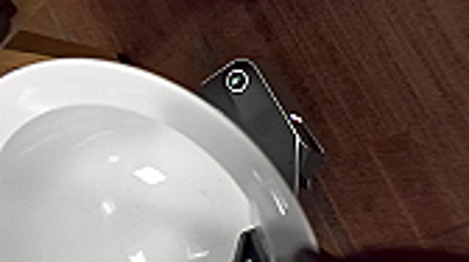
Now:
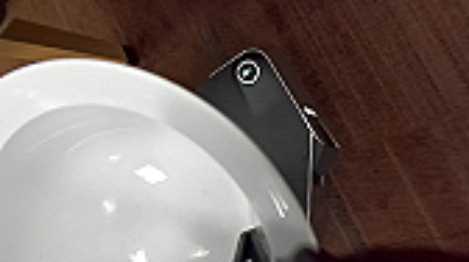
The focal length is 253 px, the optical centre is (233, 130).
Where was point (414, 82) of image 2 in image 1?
[395, 89]
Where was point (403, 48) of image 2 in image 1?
[384, 58]
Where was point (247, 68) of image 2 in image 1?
[236, 76]
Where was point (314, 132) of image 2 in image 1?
[300, 138]
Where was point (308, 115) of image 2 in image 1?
[294, 121]
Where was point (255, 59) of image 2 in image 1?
[244, 68]
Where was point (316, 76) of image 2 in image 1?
[303, 84]
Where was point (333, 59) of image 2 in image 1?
[319, 68]
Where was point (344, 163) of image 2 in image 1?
[331, 167]
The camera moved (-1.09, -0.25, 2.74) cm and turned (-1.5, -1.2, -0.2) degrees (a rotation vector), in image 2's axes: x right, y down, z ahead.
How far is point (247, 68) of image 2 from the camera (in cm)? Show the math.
Same point in image 1: (236, 76)
Lens distortion: small
Without the rotation = (236, 76) rotated by (1.5, 1.2, 0.2) degrees = (242, 69)
Shift in x = 242 − 247 = -5 px, too small to triangulate
Estimated depth ≈ 56.7 cm
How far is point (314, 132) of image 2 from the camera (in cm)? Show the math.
Same point in image 1: (300, 138)
Lens distortion: small
Without the rotation = (300, 138) rotated by (1.5, 1.2, 0.2) degrees = (306, 132)
Shift in x = 306 − 314 = -8 px, too small to triangulate
Estimated depth ≈ 51.9 cm
